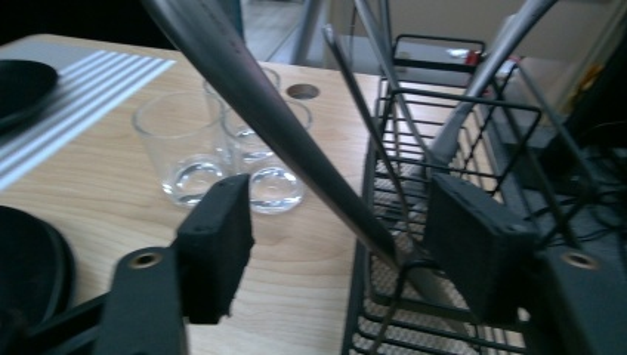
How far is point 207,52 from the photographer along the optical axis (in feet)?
0.225

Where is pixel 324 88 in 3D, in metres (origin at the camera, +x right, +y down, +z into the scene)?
(0.019, -0.134, 0.484)

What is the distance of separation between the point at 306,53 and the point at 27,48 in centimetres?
165.4

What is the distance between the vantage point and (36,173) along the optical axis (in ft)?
1.080

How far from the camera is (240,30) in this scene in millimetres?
2010

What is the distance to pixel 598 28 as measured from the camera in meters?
1.344

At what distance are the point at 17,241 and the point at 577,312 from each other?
32.3 cm

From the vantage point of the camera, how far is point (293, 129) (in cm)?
8.1

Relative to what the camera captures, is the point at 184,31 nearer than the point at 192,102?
Yes

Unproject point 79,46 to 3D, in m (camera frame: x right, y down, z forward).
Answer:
(-0.420, -0.236, 0.574)

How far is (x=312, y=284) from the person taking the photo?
0.811 ft

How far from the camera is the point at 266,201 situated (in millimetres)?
289

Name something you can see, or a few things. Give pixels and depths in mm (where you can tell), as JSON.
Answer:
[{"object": "long metal utensil handle", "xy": [281, 117], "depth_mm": 78}, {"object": "basket", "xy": [473, 148]}]

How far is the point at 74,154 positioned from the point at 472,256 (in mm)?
412

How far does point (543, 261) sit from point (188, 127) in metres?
0.303

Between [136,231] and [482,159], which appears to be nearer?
[136,231]

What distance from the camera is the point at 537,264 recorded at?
6.6 cm

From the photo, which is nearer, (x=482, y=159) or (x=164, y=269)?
(x=164, y=269)
